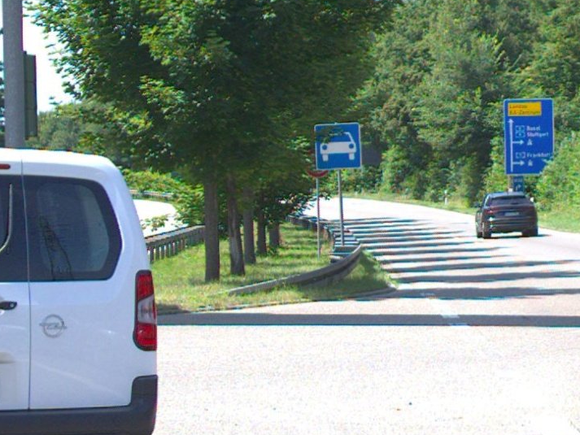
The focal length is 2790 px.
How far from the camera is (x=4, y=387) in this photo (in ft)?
44.7

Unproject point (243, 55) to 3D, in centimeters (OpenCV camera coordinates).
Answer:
(-71, -248, 4303)

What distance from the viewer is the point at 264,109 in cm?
4491

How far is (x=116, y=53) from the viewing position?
148 feet

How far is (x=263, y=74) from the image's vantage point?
44.3m

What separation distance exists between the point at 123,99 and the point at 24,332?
32.8 meters

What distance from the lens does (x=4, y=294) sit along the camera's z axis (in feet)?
44.7

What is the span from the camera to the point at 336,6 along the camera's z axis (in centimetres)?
4594

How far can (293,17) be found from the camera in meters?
43.7

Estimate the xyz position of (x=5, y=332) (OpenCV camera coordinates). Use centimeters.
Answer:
(-139, 55, 1361)

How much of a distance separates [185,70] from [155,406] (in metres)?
30.9

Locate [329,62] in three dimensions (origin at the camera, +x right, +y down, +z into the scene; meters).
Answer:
(0.64, -2.50, 45.16)

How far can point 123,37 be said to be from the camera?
44.0 metres

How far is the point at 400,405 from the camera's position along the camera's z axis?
2085cm
